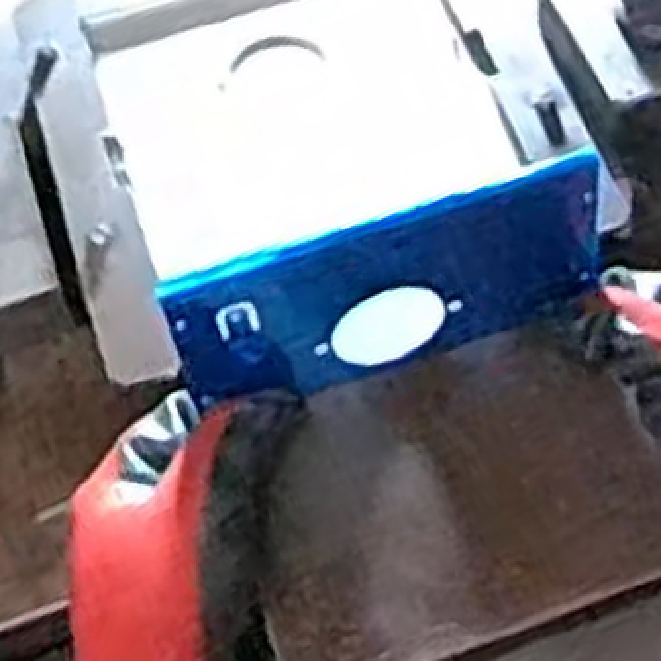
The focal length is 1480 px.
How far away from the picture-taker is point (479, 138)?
1.886 feet

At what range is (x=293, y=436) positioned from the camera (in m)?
0.497

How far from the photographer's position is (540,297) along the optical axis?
0.515m

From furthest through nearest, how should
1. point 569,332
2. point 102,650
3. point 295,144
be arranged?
1. point 295,144
2. point 569,332
3. point 102,650

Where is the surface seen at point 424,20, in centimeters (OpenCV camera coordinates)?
(3.9, -12.9, 61.0)

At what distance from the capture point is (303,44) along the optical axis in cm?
61.1

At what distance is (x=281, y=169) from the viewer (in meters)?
0.577

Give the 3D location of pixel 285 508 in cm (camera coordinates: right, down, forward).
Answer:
(-1.4, 5.8, 49.0)

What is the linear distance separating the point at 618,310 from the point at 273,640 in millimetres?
156

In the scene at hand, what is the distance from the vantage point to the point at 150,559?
1.537 feet

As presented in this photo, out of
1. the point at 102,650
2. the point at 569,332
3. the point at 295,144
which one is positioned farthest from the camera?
the point at 295,144

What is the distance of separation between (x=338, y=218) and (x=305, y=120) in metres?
0.051

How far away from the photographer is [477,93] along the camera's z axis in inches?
23.10

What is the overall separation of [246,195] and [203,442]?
122mm

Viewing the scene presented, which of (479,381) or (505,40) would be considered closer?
(479,381)

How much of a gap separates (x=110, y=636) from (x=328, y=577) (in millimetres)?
71

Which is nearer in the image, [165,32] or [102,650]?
[102,650]

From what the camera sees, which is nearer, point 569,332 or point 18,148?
point 569,332

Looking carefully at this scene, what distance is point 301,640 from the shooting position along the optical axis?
0.481 meters

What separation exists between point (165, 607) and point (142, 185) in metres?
0.182

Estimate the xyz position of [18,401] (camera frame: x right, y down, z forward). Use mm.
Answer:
(-117, 26, 578)

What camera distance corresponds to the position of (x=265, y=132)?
1.929 ft

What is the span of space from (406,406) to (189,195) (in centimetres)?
13.0
